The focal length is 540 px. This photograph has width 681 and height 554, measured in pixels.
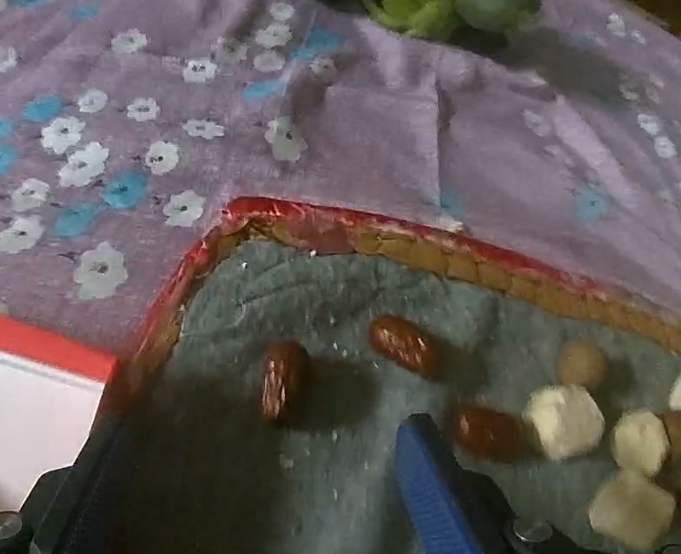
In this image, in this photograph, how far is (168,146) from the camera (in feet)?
0.792

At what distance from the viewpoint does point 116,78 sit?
0.867 feet

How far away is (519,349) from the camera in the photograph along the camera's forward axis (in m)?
0.215

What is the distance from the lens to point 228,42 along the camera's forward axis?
30.0cm

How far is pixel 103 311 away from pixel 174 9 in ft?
0.750

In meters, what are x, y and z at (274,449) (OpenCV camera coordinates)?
(-0.021, 0.058, 0.172)

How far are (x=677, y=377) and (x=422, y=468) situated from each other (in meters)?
0.199

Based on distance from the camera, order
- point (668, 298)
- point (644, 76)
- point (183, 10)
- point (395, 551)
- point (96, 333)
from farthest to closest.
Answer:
point (644, 76) > point (183, 10) > point (668, 298) > point (96, 333) > point (395, 551)

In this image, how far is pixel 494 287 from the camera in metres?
0.224

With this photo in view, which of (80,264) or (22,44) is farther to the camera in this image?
(22,44)

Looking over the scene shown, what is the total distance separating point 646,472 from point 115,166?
271 mm

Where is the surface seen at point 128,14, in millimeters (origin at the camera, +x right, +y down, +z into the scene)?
(-134, -175, 302)

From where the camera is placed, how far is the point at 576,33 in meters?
0.433

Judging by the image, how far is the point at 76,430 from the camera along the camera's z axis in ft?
0.509

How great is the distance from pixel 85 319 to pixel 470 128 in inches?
9.04

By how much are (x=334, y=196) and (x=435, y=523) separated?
0.573 feet

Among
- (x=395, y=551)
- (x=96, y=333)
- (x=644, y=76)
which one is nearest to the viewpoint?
(x=395, y=551)

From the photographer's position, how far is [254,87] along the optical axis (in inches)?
10.92

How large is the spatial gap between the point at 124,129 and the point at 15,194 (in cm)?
6.4

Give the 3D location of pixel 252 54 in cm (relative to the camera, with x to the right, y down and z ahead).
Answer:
(-4.9, -13.3, 29.7)

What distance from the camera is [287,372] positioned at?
0.173 metres

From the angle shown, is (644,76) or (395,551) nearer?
(395,551)

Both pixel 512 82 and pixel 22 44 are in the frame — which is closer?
pixel 22 44
